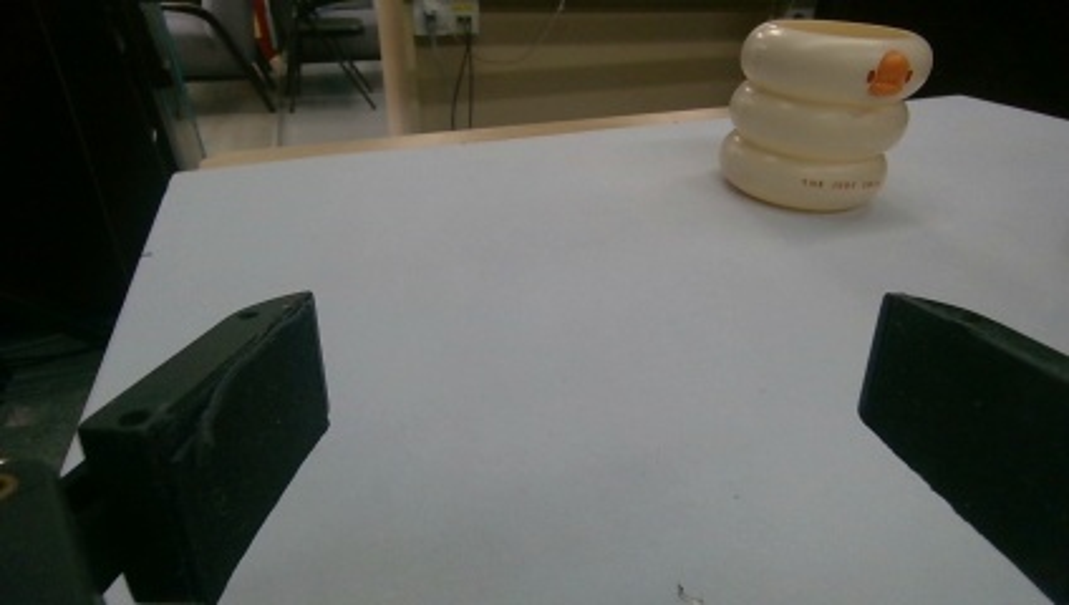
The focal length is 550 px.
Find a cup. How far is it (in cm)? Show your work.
Location: (823, 114)
Endpoints: (734, 93), (904, 132)
Size in pixels = sqrt((904 - 734)**2 + (132 - 93)**2) = 174 px
True size ~ 10.0 cm
Depth = focal length * true size / size in pixels = 550 * 10.0 / 174 = 31.6 cm
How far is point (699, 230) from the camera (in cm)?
31.7
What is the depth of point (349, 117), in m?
2.874
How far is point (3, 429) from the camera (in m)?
1.054
